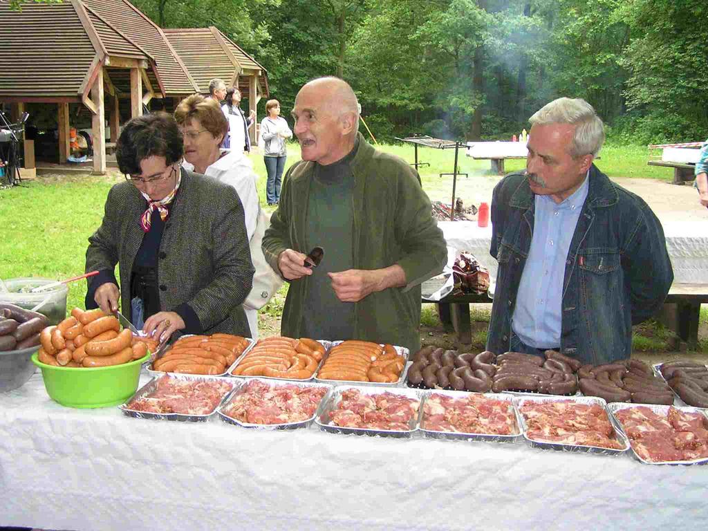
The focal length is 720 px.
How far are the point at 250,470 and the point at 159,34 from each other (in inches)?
998

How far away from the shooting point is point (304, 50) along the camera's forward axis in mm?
43656

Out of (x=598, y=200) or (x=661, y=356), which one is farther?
(x=661, y=356)

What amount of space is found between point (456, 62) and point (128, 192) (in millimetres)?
37878

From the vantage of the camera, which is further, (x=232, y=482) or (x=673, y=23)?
(x=673, y=23)

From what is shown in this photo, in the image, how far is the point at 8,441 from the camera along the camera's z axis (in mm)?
2523

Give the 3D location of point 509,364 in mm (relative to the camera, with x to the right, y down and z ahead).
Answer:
(614, 389, 2844)

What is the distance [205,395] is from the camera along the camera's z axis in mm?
2643

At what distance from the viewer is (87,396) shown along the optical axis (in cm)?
251

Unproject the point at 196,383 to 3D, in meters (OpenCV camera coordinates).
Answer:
(-0.61, 0.45, 2.78)

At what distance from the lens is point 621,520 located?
87.4 inches

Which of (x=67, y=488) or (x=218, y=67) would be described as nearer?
(x=67, y=488)

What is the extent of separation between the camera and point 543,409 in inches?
100

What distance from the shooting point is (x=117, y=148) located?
10.5 feet

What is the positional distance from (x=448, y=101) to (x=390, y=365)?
125 ft

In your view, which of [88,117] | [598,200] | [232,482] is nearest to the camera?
[232,482]

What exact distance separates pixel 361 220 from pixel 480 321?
460 cm

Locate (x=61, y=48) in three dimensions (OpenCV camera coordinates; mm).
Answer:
(-7303, -5419, 17984)

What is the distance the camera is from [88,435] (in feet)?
8.05

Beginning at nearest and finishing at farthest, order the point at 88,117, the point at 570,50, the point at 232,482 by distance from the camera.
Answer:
the point at 232,482 → the point at 88,117 → the point at 570,50

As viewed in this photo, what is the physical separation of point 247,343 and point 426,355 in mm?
810

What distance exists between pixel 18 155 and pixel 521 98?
28.4 m

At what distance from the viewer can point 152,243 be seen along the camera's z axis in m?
3.48
